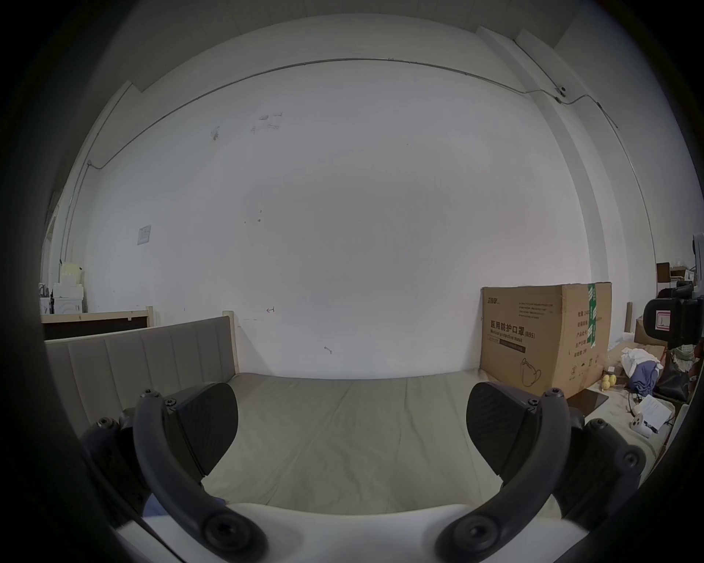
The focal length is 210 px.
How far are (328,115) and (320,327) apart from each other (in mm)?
1463

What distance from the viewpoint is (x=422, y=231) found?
1.13 m

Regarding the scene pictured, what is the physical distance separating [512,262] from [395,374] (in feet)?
3.42

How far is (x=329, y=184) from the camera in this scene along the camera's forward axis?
3.796ft

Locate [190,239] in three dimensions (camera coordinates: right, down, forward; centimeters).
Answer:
(-115.6, -30.8, 116.9)

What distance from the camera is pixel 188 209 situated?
3.876 feet

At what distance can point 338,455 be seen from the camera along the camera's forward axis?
0.47m

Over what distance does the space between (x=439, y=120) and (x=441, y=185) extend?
0.61 m

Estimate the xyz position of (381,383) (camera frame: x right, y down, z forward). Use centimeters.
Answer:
(14.9, 53.4, 100.0)

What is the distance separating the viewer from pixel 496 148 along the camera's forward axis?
1.13 metres

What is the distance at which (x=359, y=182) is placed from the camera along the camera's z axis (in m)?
1.15

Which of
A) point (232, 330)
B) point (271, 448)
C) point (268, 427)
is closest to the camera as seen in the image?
point (271, 448)

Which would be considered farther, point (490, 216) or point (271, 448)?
point (490, 216)

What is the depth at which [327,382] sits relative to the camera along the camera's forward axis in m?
1.04

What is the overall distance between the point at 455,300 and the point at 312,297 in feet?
2.69

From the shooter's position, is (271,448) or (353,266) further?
(353,266)

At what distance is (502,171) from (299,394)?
1929 mm

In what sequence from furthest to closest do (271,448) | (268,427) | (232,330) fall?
1. (232,330)
2. (268,427)
3. (271,448)

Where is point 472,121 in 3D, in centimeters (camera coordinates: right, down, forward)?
(95.9, -128.2, 114.2)

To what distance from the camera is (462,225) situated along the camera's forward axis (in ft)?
3.68

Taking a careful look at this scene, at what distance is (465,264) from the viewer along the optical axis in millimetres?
1113

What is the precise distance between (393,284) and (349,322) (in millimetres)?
317

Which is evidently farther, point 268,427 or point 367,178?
point 367,178
